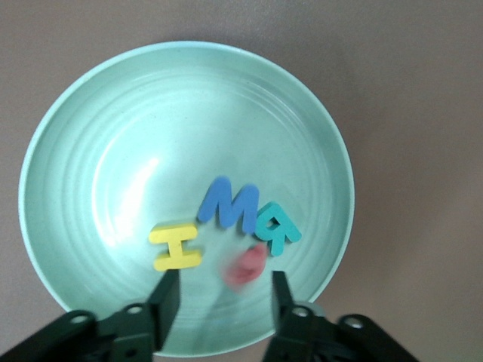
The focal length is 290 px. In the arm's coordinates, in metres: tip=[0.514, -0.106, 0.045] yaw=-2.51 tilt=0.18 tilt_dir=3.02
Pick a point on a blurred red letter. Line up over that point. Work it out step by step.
Blurred red letter: at (247, 266)
Going straight down, the gripper lands at: (220, 258)
Gap right in the image: about 0.018 m
Gap up in the image: about -0.007 m
Image right, in the arm's axes = (cos(yaw), sin(yaw)) = (cos(-2.51), sin(-2.51)) = (-0.807, -0.590)
Image up, in the arm's axes = (-sin(yaw), cos(yaw)) = (0.590, -0.807)
Move = gap right * image right + gap up * image up = 0.018 * (-0.807, -0.590) + (-0.007) * (0.590, -0.807) = (-0.019, -0.005) m
Target = tip + move = (0.514, -0.106) + (-0.019, -0.005) = (0.495, -0.111) m
Distance to move = sqrt((-0.019)^2 + (-0.005)^2) = 0.01965 m
Lined up to begin with (within 0.02 m)? 0.01965 < 0.02, so yes
